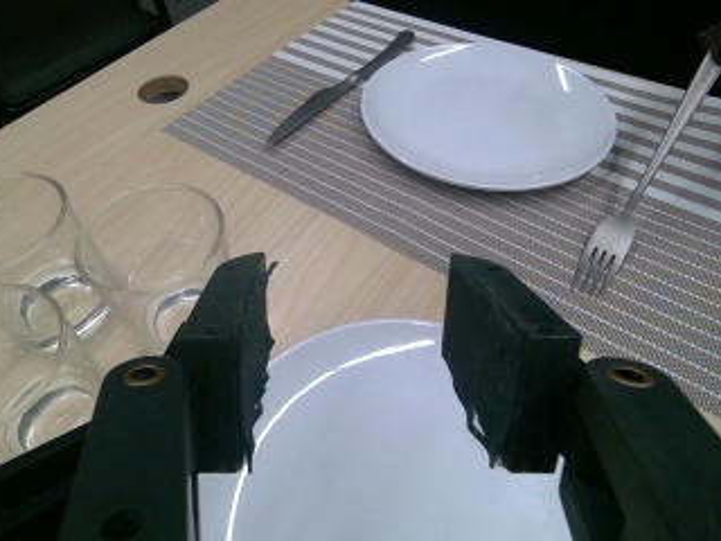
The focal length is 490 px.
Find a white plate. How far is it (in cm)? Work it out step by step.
Position in the image: (485, 116)
Endpoints: (363, 117), (613, 117)
Apparent size = 613 - 363 = 250 px
True size ~ 19.9 cm
Distance from the camera = focal length * true size / apparent size = 490 * 19.9 / 250 = 39.0 cm
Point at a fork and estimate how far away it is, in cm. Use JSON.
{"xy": [613, 233], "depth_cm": 33.5}
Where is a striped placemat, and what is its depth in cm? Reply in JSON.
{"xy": [681, 318], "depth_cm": 29.3}
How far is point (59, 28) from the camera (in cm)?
102.2
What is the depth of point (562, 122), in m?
0.40
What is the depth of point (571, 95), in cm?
41.4
